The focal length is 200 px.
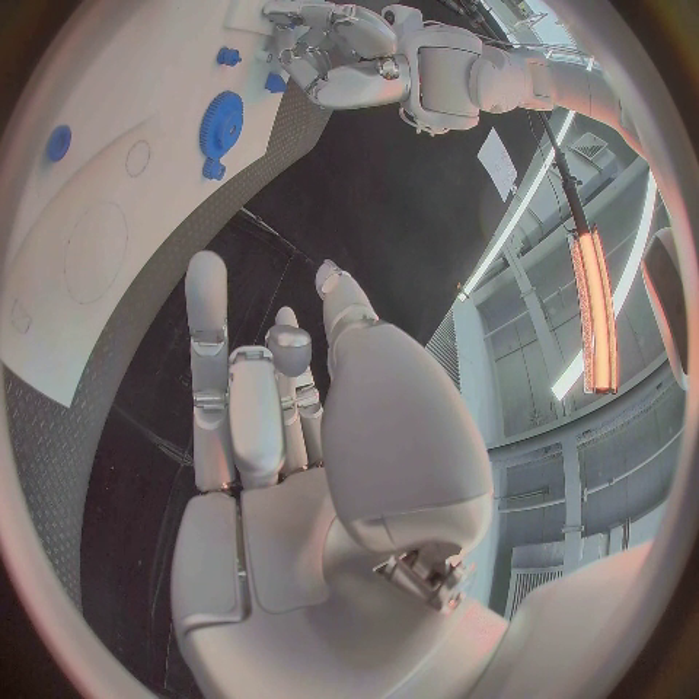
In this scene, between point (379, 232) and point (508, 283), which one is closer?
point (379, 232)

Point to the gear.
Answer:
(222,123)

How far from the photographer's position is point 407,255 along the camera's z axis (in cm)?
96.1

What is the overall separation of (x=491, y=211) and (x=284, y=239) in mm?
1157

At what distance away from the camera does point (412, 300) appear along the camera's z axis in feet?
3.567

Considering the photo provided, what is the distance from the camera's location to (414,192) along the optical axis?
81.1 centimetres

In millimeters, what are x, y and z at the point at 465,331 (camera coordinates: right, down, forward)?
(1460, -169, 2085)

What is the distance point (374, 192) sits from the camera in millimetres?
808

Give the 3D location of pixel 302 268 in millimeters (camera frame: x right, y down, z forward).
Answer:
(-188, -294, 857)

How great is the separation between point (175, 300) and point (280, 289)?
1.401 ft

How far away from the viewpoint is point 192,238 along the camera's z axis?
202mm

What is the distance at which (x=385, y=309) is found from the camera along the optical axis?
110.1 cm

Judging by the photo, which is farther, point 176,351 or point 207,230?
point 176,351

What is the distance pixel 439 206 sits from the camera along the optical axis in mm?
840

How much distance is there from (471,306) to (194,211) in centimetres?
315.9

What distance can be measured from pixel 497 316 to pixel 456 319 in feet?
4.003

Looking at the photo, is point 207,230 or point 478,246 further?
point 478,246

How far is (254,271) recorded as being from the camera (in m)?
0.735
